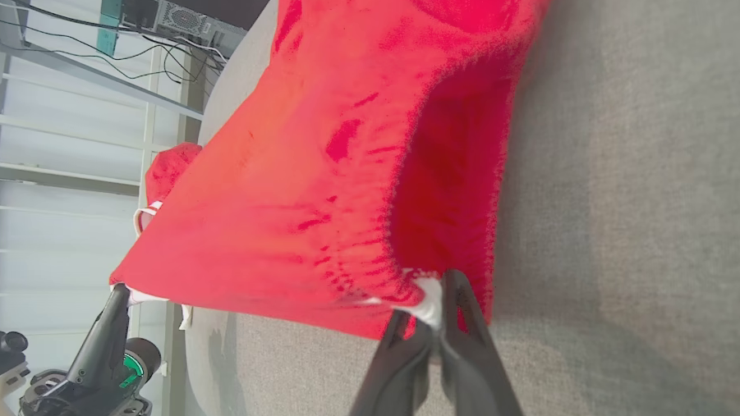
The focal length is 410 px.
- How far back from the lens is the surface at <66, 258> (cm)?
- 156.8cm
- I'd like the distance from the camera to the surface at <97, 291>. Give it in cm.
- 160.5cm
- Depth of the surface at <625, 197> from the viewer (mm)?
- 109mm
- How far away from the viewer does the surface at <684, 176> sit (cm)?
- 9.7cm
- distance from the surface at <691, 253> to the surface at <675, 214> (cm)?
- 1.1cm
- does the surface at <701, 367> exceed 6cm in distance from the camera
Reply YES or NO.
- YES
